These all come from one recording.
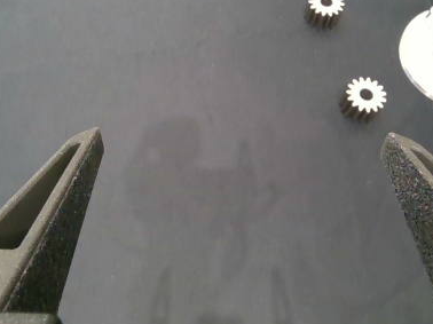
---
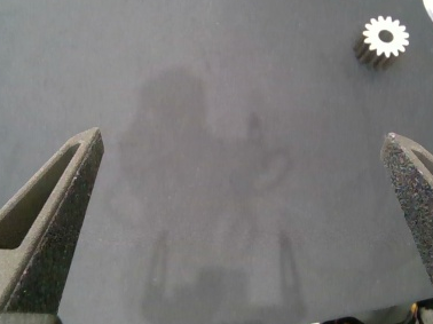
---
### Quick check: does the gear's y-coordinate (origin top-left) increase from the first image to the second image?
no

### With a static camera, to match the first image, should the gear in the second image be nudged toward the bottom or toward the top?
toward the bottom

